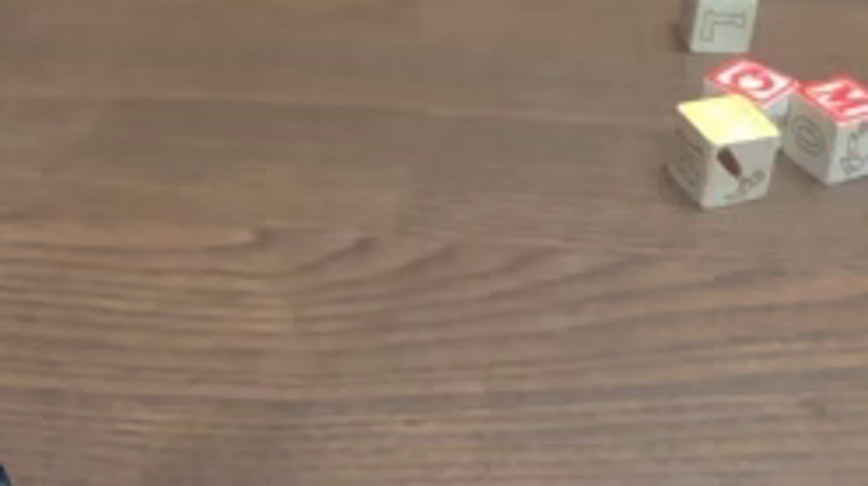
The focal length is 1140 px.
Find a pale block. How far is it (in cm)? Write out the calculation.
Pixel: (838, 110)
Opposite edges: (838, 78), (838, 183)
Apparent size = 183 - 78 = 105 px
True size ≈ 4.3 cm
Depth = focal length * true size / apparent size = 1140 * 4.3 / 105 = 46.7 cm
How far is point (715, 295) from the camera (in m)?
0.391
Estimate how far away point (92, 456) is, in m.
0.302
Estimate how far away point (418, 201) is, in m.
0.419
